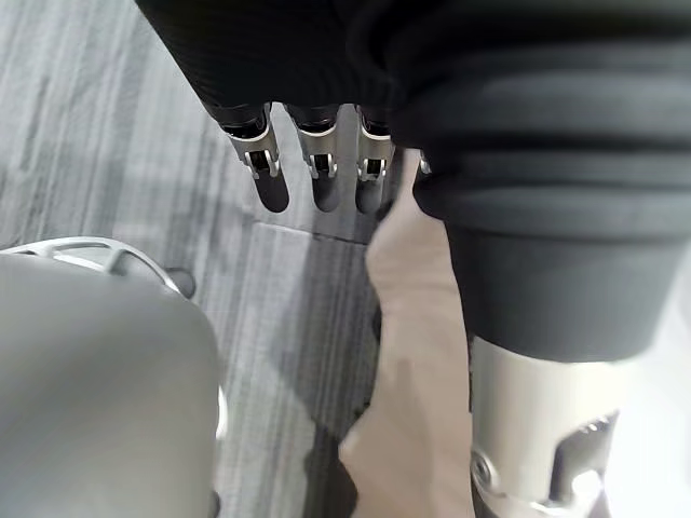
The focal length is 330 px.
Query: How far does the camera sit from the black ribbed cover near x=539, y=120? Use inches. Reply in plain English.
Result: The depth of the black ribbed cover near x=539, y=120 is 1.9 inches.
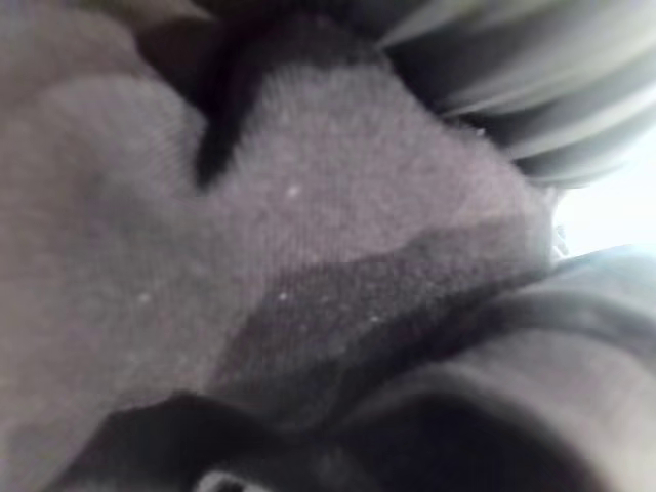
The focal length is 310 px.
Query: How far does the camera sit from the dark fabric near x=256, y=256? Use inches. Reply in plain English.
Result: The depth of the dark fabric near x=256, y=256 is 2.6 inches.
